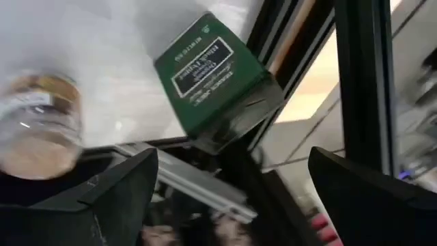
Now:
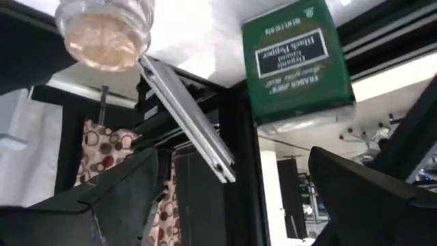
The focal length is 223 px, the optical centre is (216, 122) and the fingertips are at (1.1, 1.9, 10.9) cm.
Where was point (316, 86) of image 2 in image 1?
[232, 79]
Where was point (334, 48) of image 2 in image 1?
[236, 44]
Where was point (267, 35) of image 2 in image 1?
[178, 61]
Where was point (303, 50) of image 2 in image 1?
[212, 58]
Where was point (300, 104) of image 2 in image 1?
[224, 101]
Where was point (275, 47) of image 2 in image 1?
[187, 67]
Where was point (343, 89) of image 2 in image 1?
[256, 69]
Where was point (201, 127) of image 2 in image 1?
[197, 181]
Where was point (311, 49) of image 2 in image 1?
[217, 54]
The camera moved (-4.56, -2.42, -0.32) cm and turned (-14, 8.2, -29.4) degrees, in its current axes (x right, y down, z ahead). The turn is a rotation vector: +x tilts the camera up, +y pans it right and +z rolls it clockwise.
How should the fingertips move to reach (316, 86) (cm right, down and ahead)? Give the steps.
Same point in image 1: (232, 79)
Lens distortion: small
Corrected for the turn = (232, 79) rotated by (14, -8.2, 29.4) degrees = (236, 28)
Parallax in x = 236 - 316 = -80 px
Pixels from centre = 236 - 216 = 20 px
Depth = (focal length * move right - pixels from centre * move ahead) / parallax = (223 * (-4.56) - 20 * (-0.32)) / (-80) = (-1016.88 - (-6.4)) / (-80) = -1010.48 / (-80) = 12.6 cm
Right of the camera = (x - centre x) * depth / focal length = (316 - 216) * 12.6 / 223 = 5.7 cm
Down from the camera = (y - centre y) * depth / focal length = (86 - 122) * 12.6 / 223 = -2.0 cm
From the fingertips = (right, down, depth) - fingertips = (5.7, -2.0, 12.6) - (1.1, 1.9, 10.9) = (4.6, -3.9, 1.7) cm
Is that point where the fingertips would close? no
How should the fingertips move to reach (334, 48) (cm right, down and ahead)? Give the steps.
Same point in image 1: (236, 44)
Lens distortion: small
Corrected for the turn = (236, 44) rotated by (14, -8.2, 29.4) degrees = (260, -5)
Parallax in x = 260 - 334 = -74 px
Pixels from centre = 260 - 216 = 44 px
Depth = (focal length * move right - pixels from centre * move ahead) / parallax = (223 * (-4.56) - 44 * (-0.32)) / (-74) = (-1016.88 - (-14.08)) / (-74) = -1002.8 / (-74) = 13.6 cm
Right of the camera = (x - centre x) * depth / focal length = (334 - 216) * 13.6 / 223 = 7.2 cm
Down from the camera = (y - centre y) * depth / focal length = (48 - 122) * 13.6 / 223 = -4.5 cm
From the fingertips = (right, down, depth) - fingertips = (7.2, -4.5, 13.6) - (1.1, 1.9, 10.9) = (6.1, -6.4, 2.7) cm
Is that point where the fingertips would close? no
